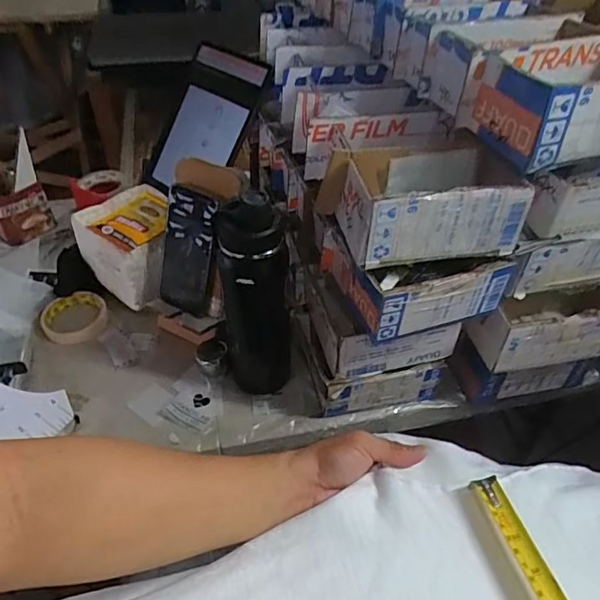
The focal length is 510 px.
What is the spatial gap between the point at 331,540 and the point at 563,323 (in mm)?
346

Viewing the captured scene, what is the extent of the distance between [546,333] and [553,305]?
0.10m

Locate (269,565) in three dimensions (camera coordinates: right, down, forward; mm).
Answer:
(-24, 203, 391)

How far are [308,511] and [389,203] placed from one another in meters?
0.27

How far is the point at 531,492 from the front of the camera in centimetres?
43.4

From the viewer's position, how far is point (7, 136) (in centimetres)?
216.4

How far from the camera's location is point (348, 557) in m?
0.40

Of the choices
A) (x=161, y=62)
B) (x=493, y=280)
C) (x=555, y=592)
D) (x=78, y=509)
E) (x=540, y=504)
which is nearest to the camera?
(x=78, y=509)

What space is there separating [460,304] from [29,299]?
643 mm

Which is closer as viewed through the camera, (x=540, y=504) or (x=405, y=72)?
(x=540, y=504)

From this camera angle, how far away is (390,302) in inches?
18.97

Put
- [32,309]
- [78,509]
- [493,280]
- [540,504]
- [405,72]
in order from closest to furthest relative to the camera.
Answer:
[78,509] → [540,504] → [493,280] → [405,72] → [32,309]

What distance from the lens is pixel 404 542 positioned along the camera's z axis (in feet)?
1.34

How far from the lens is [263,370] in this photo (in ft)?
2.25

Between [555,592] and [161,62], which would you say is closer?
[555,592]

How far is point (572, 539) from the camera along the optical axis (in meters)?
0.41

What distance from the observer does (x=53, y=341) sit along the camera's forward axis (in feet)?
2.43

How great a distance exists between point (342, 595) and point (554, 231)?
0.38 metres

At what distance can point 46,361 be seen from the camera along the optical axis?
71.7 centimetres

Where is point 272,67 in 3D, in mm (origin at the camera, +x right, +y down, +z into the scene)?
(-39, -325, 713)

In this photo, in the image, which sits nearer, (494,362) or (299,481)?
(299,481)

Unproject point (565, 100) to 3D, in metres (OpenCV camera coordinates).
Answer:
(0.211, -0.159, 0.405)

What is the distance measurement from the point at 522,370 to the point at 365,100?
1.224 feet
